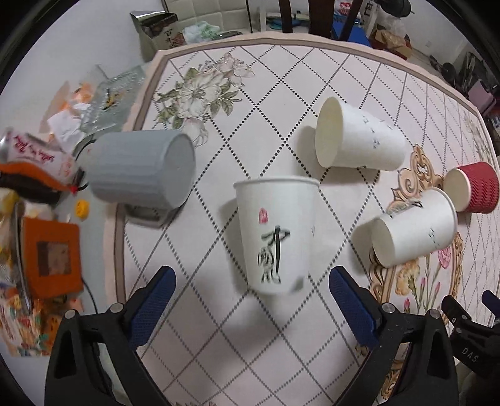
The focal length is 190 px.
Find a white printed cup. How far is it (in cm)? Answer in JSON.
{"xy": [277, 209], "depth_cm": 13.3}
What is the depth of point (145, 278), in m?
0.202
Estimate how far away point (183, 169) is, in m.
0.179
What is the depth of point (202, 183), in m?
0.211
